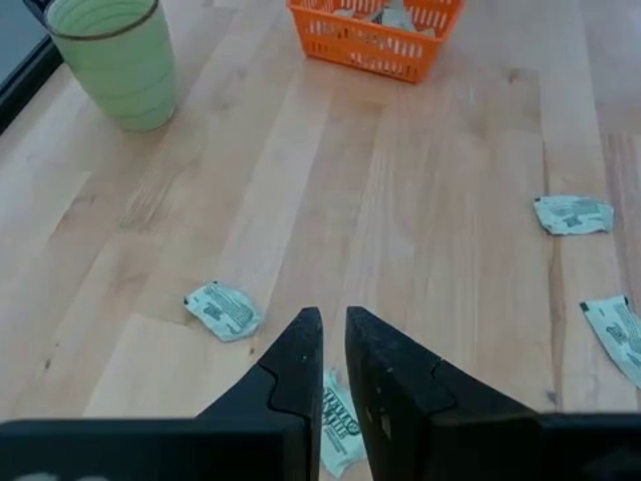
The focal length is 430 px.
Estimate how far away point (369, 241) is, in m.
0.32
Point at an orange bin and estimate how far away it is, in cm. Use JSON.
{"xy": [394, 52], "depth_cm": 38.8}
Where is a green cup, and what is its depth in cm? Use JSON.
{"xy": [130, 82], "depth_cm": 34.3}
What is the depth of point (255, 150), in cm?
37.9
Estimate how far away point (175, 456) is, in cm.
3.5
